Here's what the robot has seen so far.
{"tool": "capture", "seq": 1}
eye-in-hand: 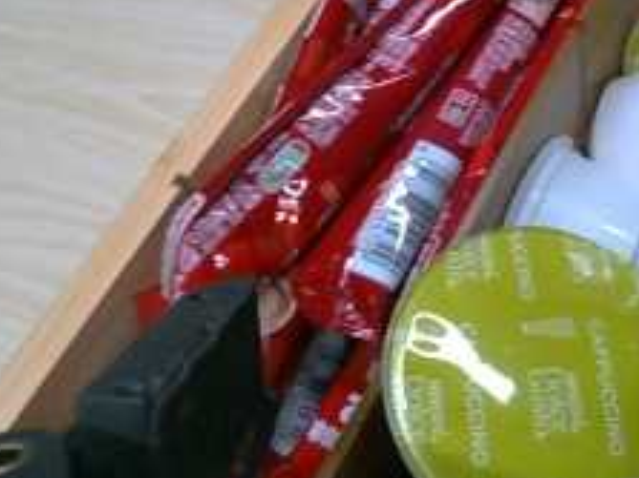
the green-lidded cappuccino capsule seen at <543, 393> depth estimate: 9.2 cm
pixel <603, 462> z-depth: 8.8 cm
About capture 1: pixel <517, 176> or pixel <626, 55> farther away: pixel <626, 55>
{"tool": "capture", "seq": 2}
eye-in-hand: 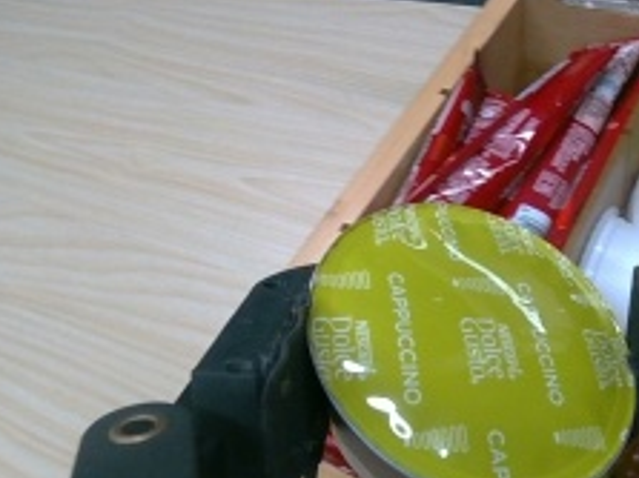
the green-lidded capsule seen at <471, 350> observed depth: 8.4 cm
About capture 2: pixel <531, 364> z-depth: 8.3 cm
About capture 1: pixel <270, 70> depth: 16.5 cm
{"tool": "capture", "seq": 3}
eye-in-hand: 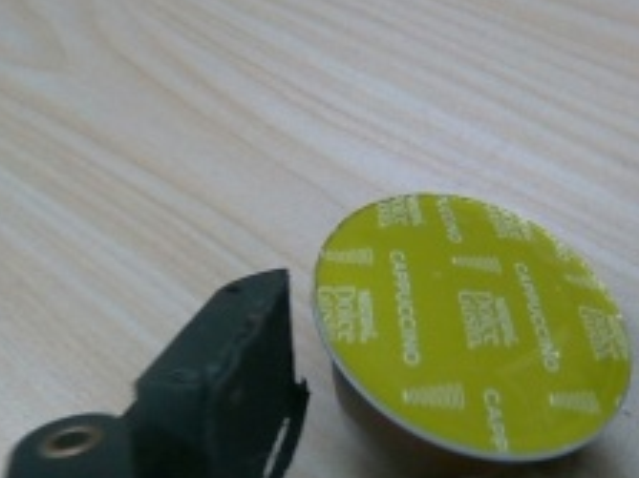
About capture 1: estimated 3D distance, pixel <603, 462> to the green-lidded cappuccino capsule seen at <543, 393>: 1.4 cm
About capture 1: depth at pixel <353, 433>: 11.7 cm
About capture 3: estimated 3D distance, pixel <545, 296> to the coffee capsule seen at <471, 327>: 1.4 cm
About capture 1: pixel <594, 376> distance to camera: 9.2 cm
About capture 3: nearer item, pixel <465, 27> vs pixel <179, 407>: pixel <179, 407>
